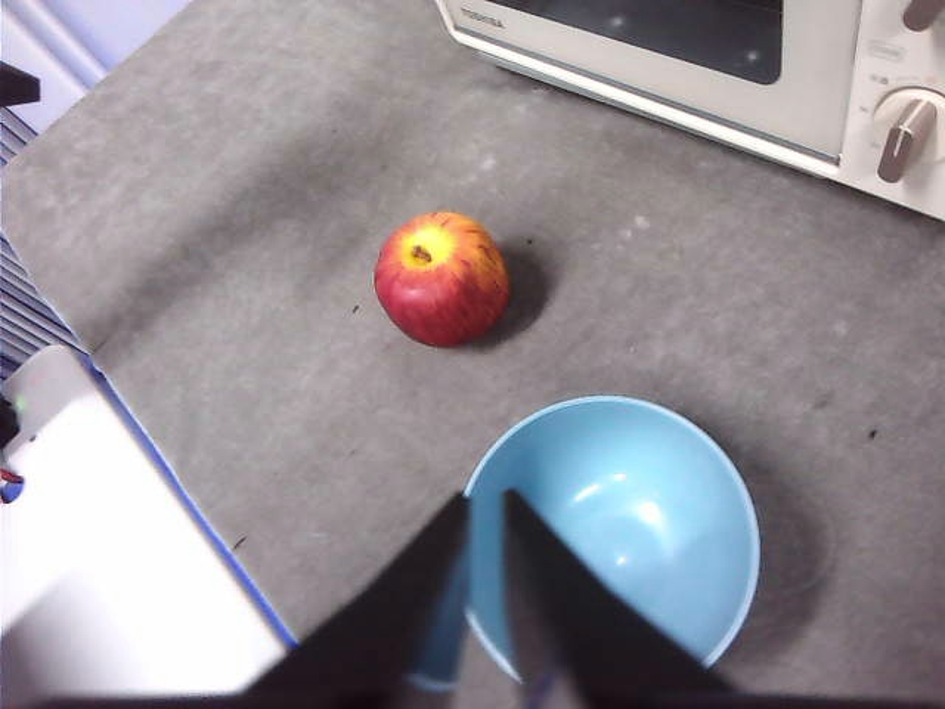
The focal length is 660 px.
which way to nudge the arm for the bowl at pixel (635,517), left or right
Going by the photo, right.

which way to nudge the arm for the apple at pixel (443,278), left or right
Going by the photo, left.

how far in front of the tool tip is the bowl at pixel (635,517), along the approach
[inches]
Estimated 6.4 in.

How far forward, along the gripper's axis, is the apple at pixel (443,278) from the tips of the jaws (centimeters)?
It's 23.7 cm.

